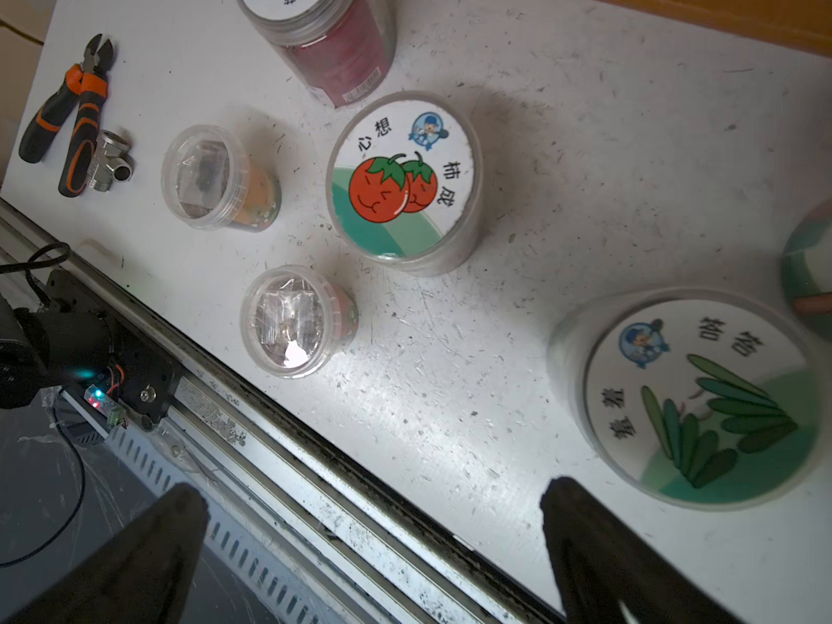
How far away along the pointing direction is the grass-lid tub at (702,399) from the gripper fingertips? 0.046 metres
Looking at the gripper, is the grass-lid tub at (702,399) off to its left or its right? right
